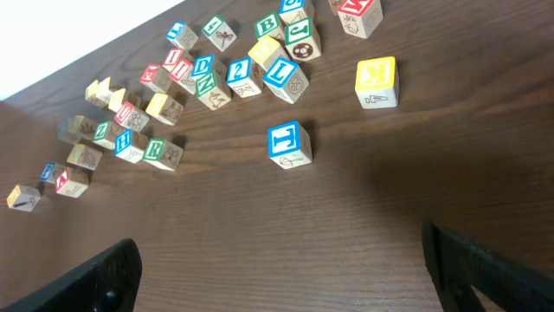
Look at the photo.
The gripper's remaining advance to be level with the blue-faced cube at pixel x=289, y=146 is 0.15 m.
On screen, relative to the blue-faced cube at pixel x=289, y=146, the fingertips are lower.
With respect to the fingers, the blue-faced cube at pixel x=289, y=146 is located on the right.
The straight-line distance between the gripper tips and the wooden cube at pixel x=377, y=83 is 0.18 m.
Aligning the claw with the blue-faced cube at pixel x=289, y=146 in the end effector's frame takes 0.01 m right and 0.02 m down.
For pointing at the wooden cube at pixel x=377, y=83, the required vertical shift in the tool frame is up.
